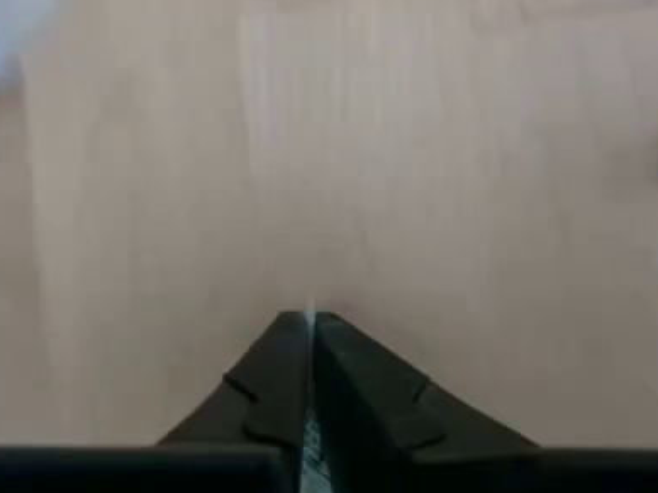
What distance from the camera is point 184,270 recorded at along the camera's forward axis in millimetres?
97

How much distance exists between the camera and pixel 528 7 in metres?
0.098

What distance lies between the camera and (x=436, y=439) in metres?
0.061

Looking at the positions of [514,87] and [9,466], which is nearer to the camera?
[9,466]

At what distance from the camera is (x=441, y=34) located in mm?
98

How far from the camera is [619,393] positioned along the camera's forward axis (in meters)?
0.099

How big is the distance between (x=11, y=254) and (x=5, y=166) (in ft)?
0.055

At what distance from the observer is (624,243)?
0.099 m

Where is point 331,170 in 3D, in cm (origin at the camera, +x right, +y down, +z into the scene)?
(0.0, -1.3, 9.7)

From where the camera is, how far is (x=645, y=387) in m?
0.099

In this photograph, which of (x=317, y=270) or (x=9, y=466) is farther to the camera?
(x=317, y=270)

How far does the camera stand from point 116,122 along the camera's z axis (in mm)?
96

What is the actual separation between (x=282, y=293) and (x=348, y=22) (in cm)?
4.9

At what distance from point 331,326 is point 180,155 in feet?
0.134

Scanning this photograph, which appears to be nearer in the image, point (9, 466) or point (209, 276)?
point (9, 466)

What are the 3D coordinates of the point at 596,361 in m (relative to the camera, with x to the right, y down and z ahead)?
(0.045, 0.019, 0.099)

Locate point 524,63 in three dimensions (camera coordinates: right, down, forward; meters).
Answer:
(0.033, -0.031, 0.098)

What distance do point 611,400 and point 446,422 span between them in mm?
48

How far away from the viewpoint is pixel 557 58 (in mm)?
98
